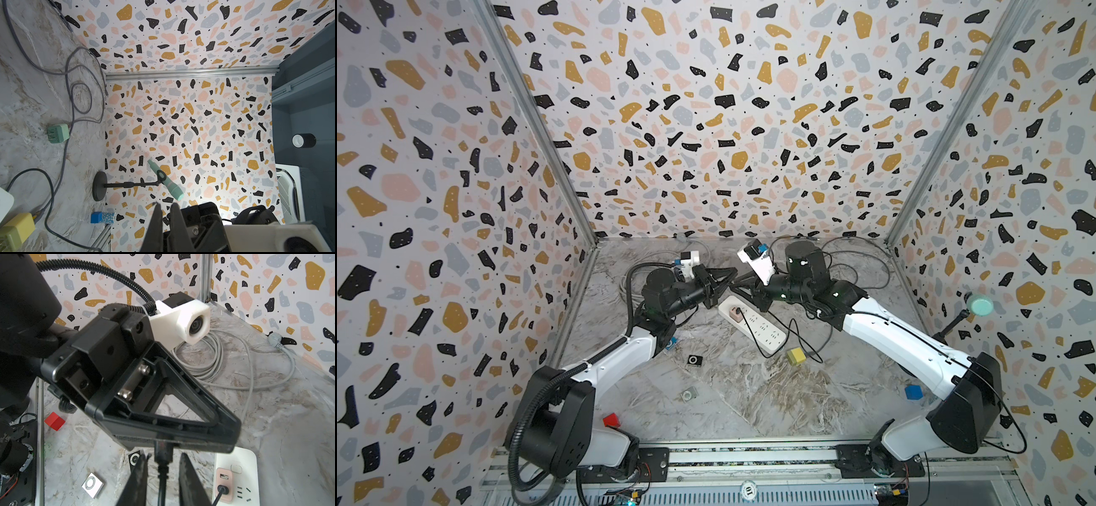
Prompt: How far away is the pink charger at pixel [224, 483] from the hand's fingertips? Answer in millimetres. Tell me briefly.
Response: 223 mm from the fingertips.

